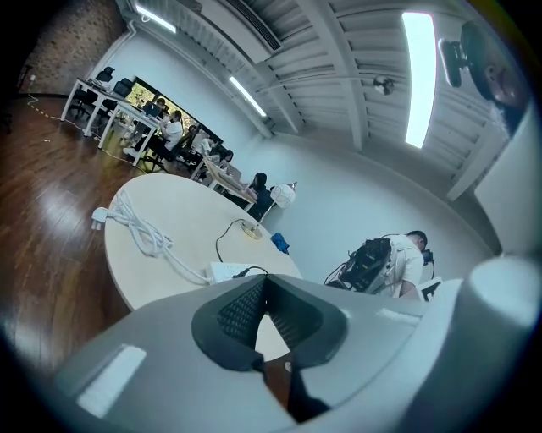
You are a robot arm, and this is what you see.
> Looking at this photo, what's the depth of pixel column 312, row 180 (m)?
Roughly 2.298 m from the viewpoint.
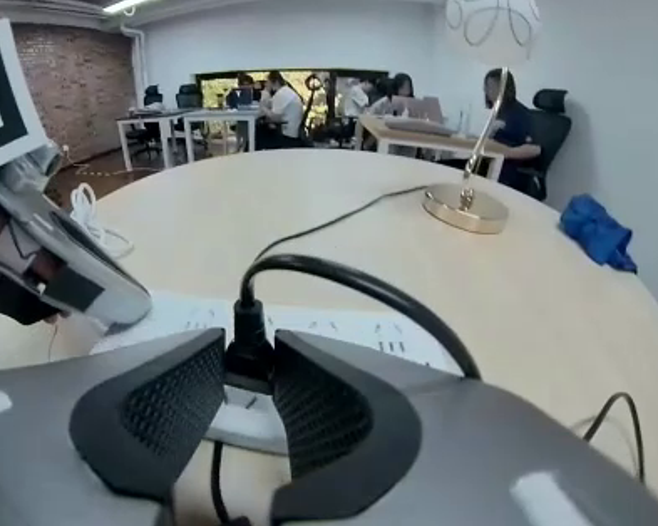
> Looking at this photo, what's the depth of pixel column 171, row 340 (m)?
Roughly 0.089 m from the viewpoint.
